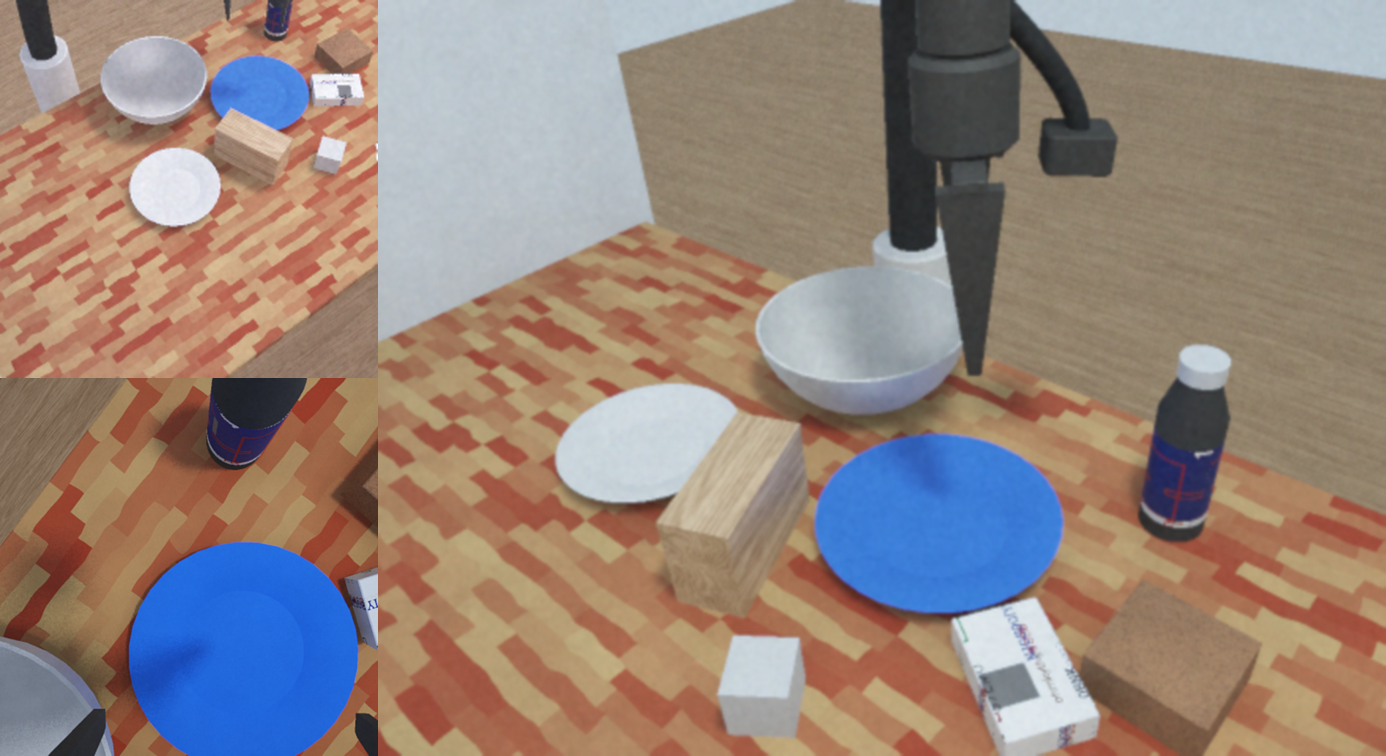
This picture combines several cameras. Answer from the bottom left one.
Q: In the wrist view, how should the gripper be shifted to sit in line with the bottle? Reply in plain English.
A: Aligning the claw with the bottle in the gripper's frame takes 1.2 centimetres right and 12.0 centimetres up.
